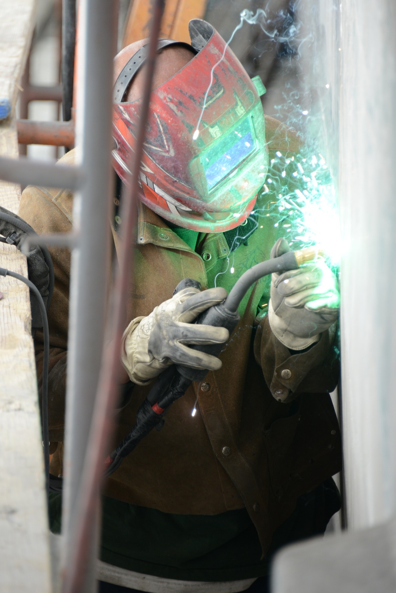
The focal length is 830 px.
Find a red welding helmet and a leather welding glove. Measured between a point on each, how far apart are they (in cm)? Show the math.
Red welding helmet: at (195, 136), depth ≈ 127.8 cm
Leather welding glove: at (301, 301), depth ≈ 117.4 cm
Gap in the image plane ≈ 29.4 cm
Depth gap = 127.8 − 117.4 = 10.4 cm
Distance = √(gap in the image plane² + depth gap²) = √(29.4² + 10.4²) = 31.2 cm
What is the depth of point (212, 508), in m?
1.410
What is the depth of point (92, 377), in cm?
76.7
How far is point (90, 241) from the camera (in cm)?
74.9
